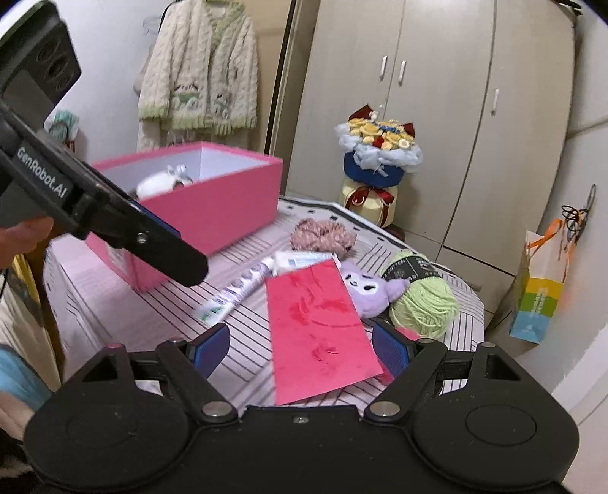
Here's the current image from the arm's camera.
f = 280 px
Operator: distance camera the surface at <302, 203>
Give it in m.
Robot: 0.658 m
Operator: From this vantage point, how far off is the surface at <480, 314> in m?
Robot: 0.384 m
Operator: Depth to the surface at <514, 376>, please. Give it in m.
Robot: 0.062 m
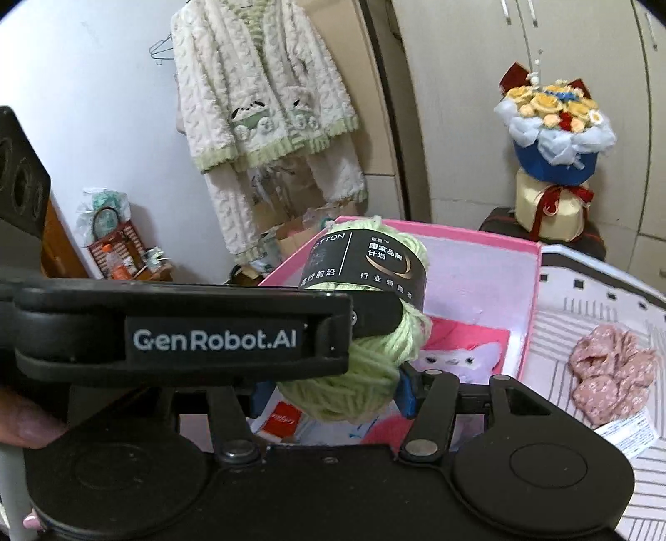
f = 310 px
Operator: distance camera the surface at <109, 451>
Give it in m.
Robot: 0.046 m
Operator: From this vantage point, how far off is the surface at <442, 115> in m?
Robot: 0.757 m
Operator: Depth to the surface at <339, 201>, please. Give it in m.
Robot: 1.194 m
